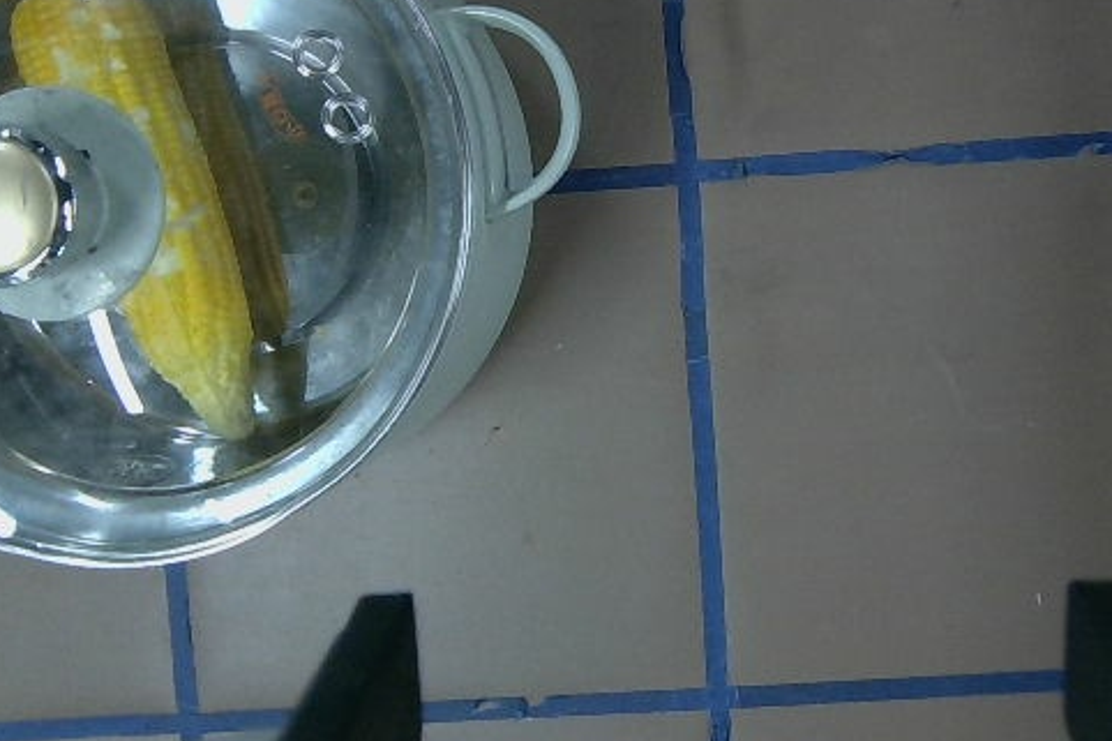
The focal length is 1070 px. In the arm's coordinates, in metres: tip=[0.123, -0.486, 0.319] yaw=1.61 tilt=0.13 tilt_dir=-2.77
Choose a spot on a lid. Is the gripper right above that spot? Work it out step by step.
Lid: pixel (349, 248)
Spot straight below the gripper: (716, 372)
Offset right in the picture ≈ -0.150 m
Offset up in the picture ≈ 0.059 m
Picture right, in the arm's axes = (cos(yaw), sin(yaw)) = (cos(1.61), sin(1.61)) = (-0.039, 0.999)
Picture up, in the arm's axes = (-sin(yaw), cos(yaw)) = (-0.999, -0.039)
Move = offset right × picture right + offset up × picture up = -0.150 × (-0.039, 0.999) + 0.059 × (-0.999, -0.039) = (-0.053, -0.152) m
Target = tip + move = (0.123, -0.486) + (-0.053, -0.152) = (0.070, -0.638) m
Distance to move = √((-0.053)² + (-0.152)²) = 0.161 m
Lined up (within 0.02 m)? 0.161 ≥ 0.02, so no
